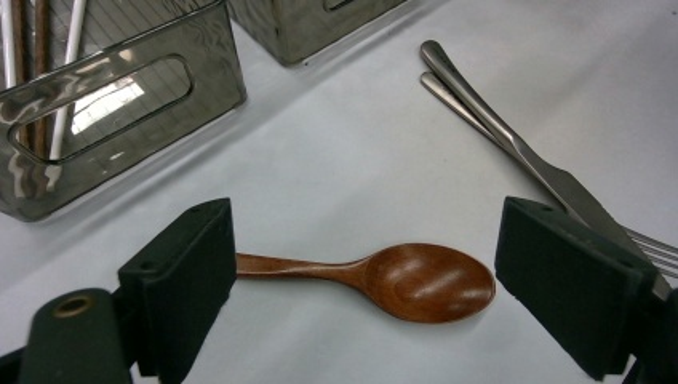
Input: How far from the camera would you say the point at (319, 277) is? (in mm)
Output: approx. 180 millimeters
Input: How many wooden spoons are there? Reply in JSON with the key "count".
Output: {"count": 1}
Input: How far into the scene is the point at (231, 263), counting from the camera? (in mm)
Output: approx. 94 millimeters
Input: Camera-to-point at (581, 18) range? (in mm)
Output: approx. 294 millimeters
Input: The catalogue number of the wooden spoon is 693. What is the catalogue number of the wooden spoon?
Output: The wooden spoon's catalogue number is 693.
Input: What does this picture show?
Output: A wooden spoon lies on a white surface between two dark gripper fingers, with a metal knife and fork to the right and clear grey plastic bins at the top left.
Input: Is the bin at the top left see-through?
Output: Yes, the bin is see-through.
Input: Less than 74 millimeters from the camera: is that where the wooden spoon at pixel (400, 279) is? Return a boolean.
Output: false
